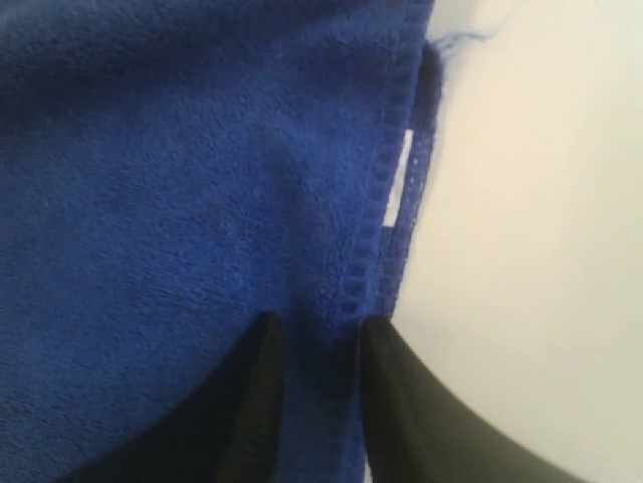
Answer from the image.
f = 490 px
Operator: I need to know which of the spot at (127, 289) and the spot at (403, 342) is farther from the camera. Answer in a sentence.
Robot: Between the spot at (127, 289) and the spot at (403, 342), the object deeper in the scene is the spot at (127, 289).
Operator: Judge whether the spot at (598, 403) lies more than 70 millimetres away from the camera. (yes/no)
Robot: Yes
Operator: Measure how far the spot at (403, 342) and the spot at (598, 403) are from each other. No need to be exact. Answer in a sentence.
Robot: Going straight from the spot at (403, 342) to the spot at (598, 403) covers 57 millimetres.
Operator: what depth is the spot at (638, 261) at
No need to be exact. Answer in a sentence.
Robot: The spot at (638, 261) sits 120 millimetres from the camera.
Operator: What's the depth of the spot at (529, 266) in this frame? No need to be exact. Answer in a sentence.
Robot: In camera coordinates, the spot at (529, 266) has a depth of 123 millimetres.
